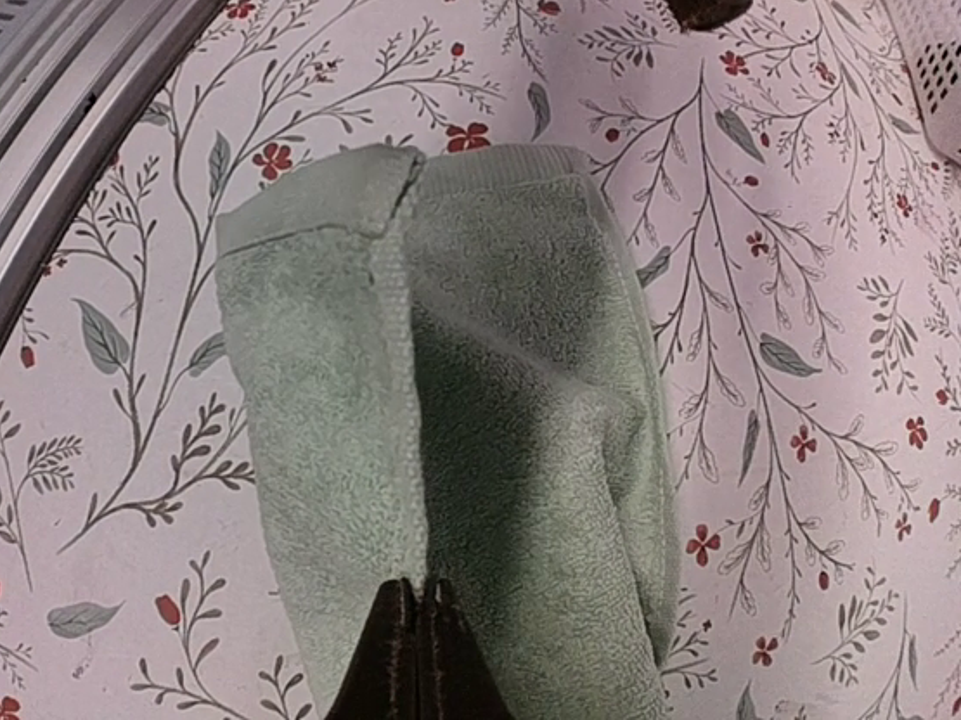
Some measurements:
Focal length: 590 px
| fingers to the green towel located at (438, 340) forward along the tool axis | 10.3 cm |
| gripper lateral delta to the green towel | right by 0.8 cm |
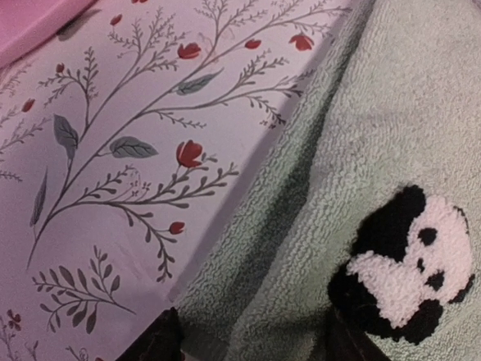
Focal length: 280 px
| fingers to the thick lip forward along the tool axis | 5.9 cm |
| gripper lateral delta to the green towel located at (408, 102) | right by 6.4 cm |
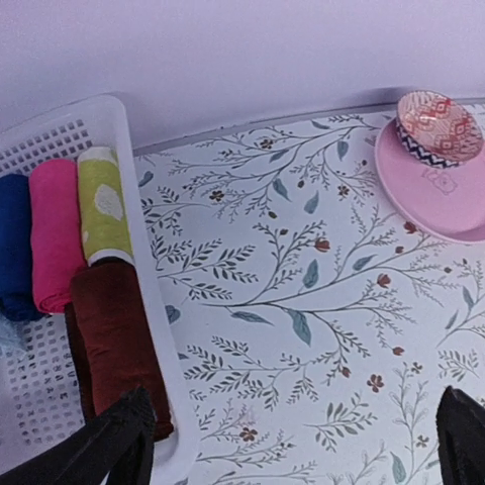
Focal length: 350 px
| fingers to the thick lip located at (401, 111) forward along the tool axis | 35.6 cm |
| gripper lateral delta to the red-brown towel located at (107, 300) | left by 14.8 cm |
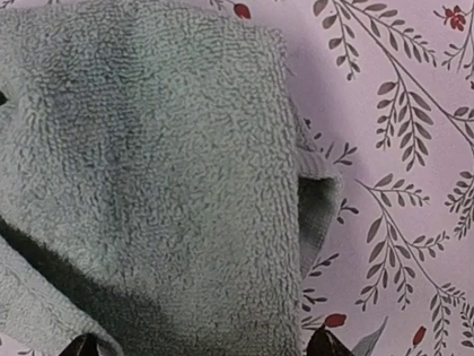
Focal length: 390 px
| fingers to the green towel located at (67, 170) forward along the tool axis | 1.6 cm |
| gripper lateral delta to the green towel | left by 3.2 cm |
